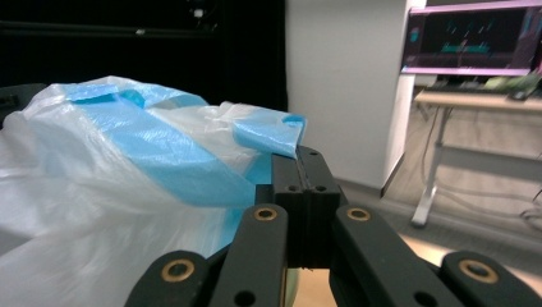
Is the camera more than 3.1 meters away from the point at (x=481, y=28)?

No

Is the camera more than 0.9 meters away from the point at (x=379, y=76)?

Yes

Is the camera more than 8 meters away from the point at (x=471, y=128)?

No

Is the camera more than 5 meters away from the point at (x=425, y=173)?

No

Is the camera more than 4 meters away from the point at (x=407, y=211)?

No

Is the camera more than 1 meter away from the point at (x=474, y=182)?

Yes

